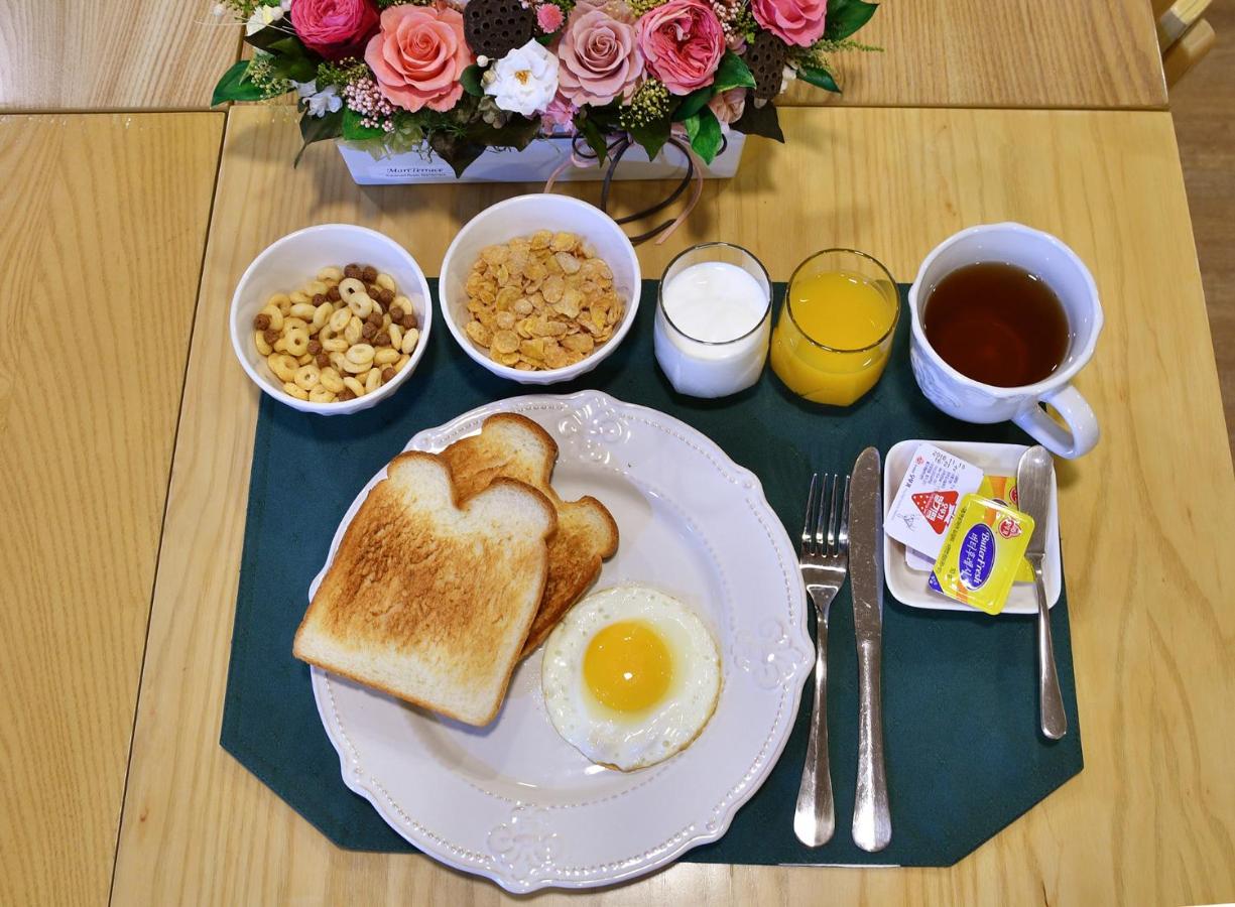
Input: Can you tell if the silver knife seen at (868,650) is more than 1.3 meters away from the camera? (yes/no)
Output: no
Input: What's the z-distance of the green placemat seen at (771,435) from the camera? Round it.
Output: 0.68 meters
Input: How far into the scene is the white flower box seen at (531,164), counting from the camera? Round it.
Output: 0.71 meters
Input: Along the optical axis, what's the offset from the white dinner plate seen at (521,754) to the point at (196,62)? Round it.
Output: 0.11 meters
Input: Guess how far the point at (247,526) is from the lens. Round it.
Output: 0.67 meters
Input: What's the range from the camera to the silver fork seen at (823,592)? Round it.
Output: 0.64 meters
